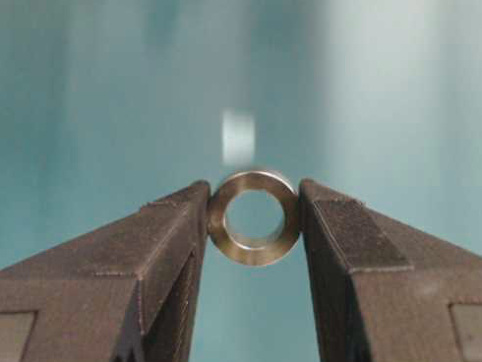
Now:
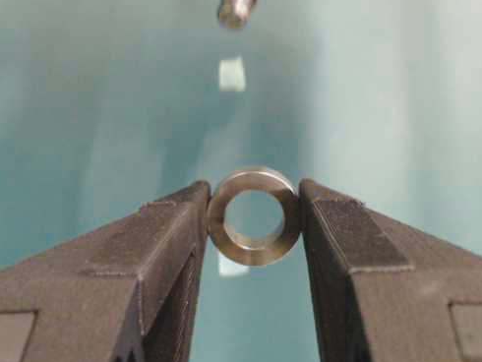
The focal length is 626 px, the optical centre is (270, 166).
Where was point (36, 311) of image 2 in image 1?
on the gripper
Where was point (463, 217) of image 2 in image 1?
out of view
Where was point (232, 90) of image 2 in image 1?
out of view
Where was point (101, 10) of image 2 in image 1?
out of view
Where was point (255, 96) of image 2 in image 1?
out of view
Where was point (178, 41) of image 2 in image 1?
out of view
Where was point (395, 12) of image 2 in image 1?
out of view
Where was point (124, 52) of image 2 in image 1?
out of view
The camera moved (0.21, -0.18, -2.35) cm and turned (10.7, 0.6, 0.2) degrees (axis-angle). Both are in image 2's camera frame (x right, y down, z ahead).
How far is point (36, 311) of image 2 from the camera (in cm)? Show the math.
Same point in image 1: it moves with the camera, so can't triangulate
Depth ≈ 7.5 cm
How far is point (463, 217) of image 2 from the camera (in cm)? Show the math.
Same point in image 1: out of view, so can't triangulate
Depth ≈ 27.3 cm
